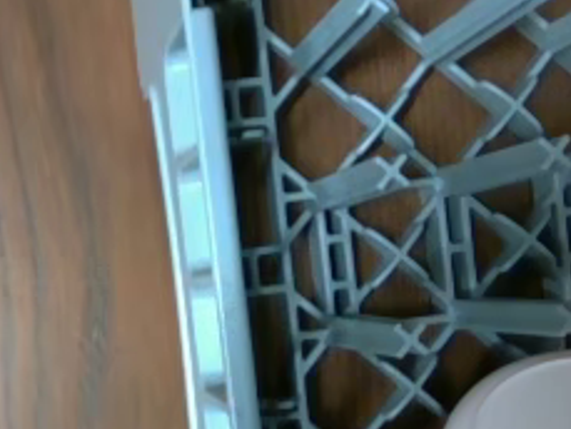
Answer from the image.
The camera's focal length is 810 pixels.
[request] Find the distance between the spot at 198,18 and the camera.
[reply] About 24.0 cm from the camera.
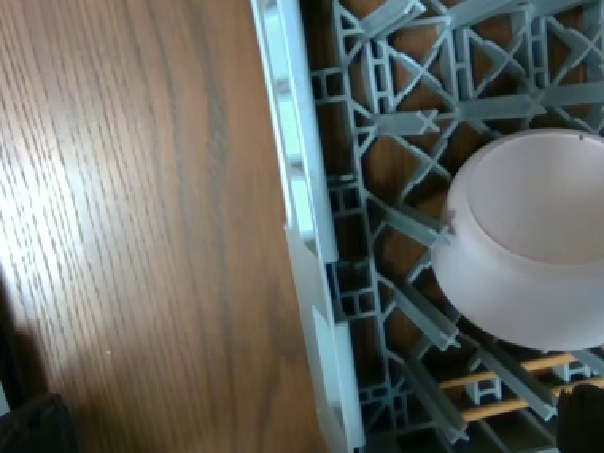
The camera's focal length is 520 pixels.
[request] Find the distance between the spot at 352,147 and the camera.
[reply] About 30.8 cm from the camera.
